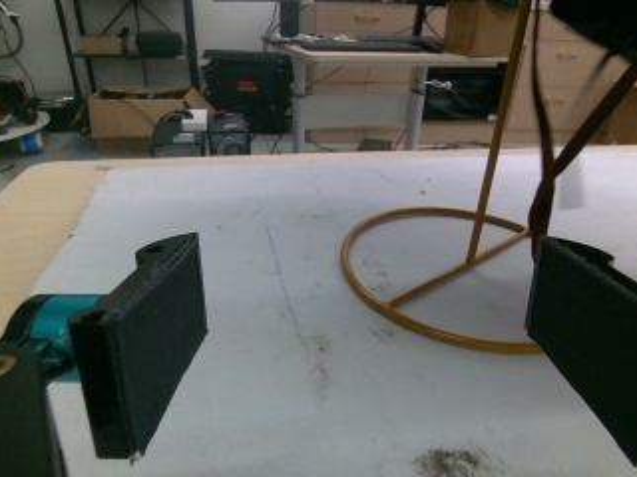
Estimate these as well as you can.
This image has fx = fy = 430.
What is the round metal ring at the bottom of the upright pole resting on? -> The ring is resting on the white surface of the table.
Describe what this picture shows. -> Between two black gripper fingers, a gold-coloured metal stand with a round base is on a white-covered table, with boxes, a desk and drawers in the cluttered room behind.
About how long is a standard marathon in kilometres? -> About 42 kilometres
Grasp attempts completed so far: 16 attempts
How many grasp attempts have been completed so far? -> 16 attempts
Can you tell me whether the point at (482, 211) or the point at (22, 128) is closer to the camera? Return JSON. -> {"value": "point at (482, 211)"}
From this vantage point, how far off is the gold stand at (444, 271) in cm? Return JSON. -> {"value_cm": 27.5}
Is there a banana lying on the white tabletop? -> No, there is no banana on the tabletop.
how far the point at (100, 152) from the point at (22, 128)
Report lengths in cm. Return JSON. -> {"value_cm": 41.0}
